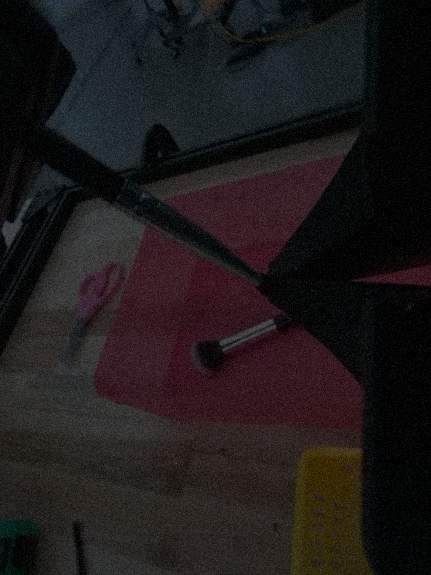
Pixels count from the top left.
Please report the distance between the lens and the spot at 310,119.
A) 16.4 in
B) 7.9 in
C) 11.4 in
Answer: A) 16.4 in
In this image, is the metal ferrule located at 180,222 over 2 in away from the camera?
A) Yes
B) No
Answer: A) Yes
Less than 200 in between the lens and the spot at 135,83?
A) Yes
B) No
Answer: A) Yes
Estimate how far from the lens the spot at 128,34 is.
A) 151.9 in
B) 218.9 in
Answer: A) 151.9 in
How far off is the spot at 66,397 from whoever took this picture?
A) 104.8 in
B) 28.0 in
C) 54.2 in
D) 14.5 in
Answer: D) 14.5 in
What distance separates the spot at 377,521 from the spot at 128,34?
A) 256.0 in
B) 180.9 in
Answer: B) 180.9 in
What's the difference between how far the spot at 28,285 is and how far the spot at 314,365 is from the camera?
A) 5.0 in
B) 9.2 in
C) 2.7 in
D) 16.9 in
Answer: B) 9.2 in
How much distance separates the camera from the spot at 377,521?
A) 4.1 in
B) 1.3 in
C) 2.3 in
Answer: B) 1.3 in
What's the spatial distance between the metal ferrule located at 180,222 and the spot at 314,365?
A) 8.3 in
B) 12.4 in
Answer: A) 8.3 in
